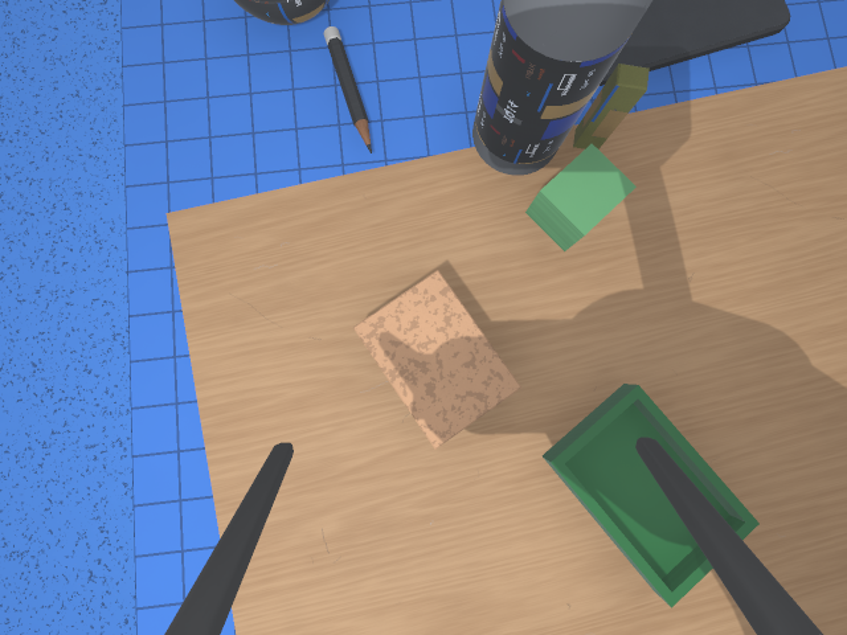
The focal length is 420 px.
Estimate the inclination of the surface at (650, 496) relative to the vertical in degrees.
90 deg
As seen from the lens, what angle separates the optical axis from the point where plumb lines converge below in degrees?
7 deg
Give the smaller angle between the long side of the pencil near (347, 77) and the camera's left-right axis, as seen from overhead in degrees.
72 deg
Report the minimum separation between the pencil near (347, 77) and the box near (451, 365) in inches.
3.6 in
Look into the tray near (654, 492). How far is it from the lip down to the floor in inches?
0.5 in
